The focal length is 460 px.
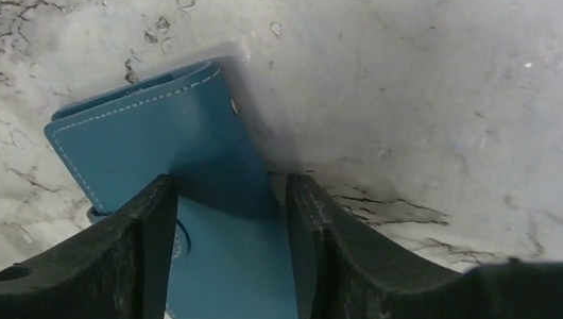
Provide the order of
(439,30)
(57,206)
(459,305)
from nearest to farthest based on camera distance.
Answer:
(459,305) < (439,30) < (57,206)

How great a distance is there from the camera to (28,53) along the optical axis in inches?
6.34

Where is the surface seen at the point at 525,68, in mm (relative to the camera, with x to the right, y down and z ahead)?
(58, -22, 112)

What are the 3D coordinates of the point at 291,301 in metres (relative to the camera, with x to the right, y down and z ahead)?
(0.003, 0.050, 0.166)

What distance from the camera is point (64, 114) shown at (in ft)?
0.52

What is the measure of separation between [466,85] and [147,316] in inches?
3.86

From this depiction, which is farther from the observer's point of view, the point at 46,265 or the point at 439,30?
the point at 439,30

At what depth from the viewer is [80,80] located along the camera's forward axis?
0.524 ft

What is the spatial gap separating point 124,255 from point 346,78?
74 millimetres

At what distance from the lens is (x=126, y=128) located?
0.479 ft

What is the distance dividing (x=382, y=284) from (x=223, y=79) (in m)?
0.09

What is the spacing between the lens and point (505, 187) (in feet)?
0.43

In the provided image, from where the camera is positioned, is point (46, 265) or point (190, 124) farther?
point (190, 124)

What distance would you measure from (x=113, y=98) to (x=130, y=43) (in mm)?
20

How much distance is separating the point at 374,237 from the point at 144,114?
0.08 m

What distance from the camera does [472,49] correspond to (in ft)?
0.37

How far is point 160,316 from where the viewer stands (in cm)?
13.0

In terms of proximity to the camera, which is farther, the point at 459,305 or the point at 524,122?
the point at 524,122

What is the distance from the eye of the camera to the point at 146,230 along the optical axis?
10.9cm

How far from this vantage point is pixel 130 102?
0.14 metres

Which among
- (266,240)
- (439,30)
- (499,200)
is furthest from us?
(266,240)

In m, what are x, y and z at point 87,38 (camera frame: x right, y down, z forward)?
(-0.065, -0.041, 0.149)
